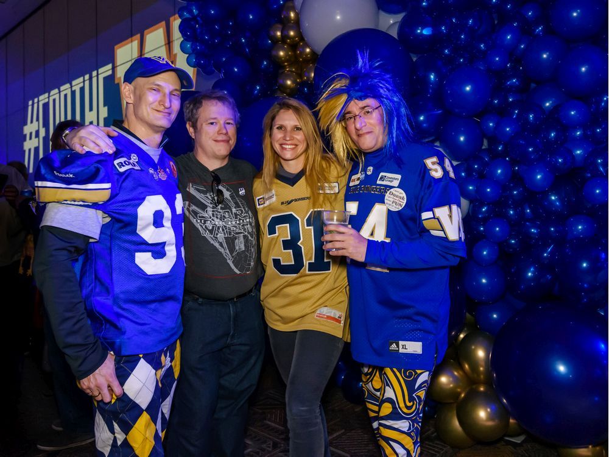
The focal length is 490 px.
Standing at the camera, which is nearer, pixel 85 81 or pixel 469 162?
pixel 469 162

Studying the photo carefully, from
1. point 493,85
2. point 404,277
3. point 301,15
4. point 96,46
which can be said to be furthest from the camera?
point 96,46

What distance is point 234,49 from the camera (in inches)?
156

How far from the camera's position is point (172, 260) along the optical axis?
5.82ft

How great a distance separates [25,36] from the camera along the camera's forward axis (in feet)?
32.2

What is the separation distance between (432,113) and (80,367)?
221 centimetres

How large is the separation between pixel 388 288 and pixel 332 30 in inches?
76.8

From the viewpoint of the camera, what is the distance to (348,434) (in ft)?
9.77

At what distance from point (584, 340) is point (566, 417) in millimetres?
344

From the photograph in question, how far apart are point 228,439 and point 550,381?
5.03 ft

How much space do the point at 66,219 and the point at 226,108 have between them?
3.47 feet

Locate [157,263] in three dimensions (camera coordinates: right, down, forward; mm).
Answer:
(-516, 123, 1714)

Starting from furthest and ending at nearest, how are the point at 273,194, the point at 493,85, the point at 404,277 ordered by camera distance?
the point at 493,85 → the point at 273,194 → the point at 404,277

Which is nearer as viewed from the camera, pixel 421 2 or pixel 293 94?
pixel 421 2

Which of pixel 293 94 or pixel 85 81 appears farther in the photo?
pixel 85 81

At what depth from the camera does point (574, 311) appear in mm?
2256

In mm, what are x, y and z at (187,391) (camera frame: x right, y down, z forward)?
(-542, 753, 2260)

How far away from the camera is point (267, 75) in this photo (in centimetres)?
380

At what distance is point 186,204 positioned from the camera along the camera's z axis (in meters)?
2.24

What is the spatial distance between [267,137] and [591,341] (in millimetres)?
1723

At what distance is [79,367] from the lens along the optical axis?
1525 mm

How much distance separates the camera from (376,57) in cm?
274

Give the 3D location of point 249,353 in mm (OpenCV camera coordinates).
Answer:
(-270, 610, 2393)
